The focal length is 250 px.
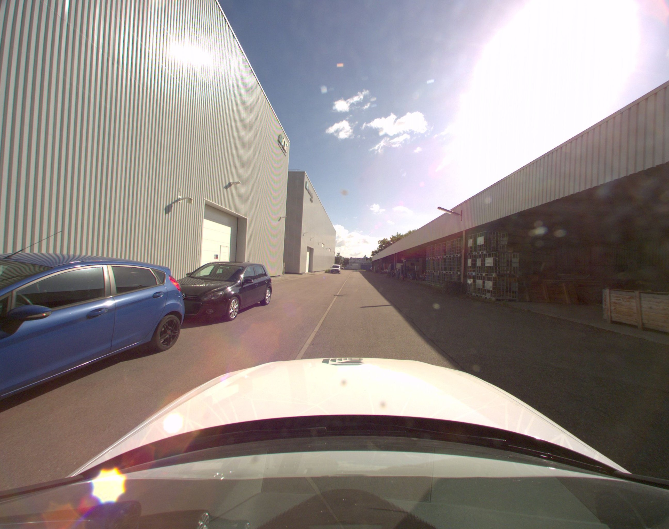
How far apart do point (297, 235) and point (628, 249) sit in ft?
106

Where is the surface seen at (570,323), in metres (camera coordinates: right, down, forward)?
(6.61, 1.71, 7.14)

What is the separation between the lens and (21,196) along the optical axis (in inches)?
226

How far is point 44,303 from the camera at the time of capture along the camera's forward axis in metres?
2.33

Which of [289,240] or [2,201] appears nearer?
[2,201]

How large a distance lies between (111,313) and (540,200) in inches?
476

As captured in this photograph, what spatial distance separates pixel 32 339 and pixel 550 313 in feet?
38.9

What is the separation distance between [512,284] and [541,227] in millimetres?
10225

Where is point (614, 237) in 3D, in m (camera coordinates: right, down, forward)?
(20.28, -1.84, 18.41)

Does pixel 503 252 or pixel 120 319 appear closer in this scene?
pixel 120 319

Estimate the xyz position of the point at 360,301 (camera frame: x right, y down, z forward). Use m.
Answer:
(0.95, 1.69, 11.10)

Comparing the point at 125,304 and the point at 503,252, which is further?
the point at 503,252

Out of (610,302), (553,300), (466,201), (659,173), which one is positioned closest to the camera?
(610,302)

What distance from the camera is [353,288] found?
18.2m

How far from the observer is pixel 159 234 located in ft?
32.1

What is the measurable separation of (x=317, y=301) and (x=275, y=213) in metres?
14.9

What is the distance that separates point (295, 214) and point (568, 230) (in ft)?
95.5

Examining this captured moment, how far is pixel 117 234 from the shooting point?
8088 millimetres

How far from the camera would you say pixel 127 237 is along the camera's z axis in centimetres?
842

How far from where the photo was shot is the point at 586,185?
7.28 meters

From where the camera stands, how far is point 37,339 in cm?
238

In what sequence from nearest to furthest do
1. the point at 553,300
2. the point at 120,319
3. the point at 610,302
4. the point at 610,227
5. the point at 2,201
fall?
the point at 120,319
the point at 2,201
the point at 610,302
the point at 553,300
the point at 610,227

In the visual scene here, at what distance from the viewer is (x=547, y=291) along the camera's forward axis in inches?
467
